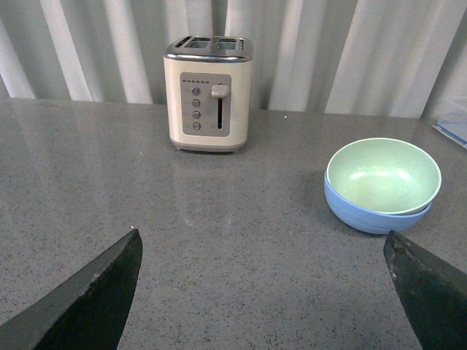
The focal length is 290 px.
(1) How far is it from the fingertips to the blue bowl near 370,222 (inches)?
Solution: 11.4 in
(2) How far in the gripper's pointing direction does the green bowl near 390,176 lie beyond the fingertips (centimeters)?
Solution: 28.7 cm
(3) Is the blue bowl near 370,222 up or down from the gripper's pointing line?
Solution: down
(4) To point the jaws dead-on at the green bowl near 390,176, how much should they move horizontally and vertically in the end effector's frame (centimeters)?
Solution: right 21.9 cm, down 13.7 cm
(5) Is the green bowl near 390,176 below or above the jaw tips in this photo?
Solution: above
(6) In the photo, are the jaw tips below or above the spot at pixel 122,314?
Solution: above
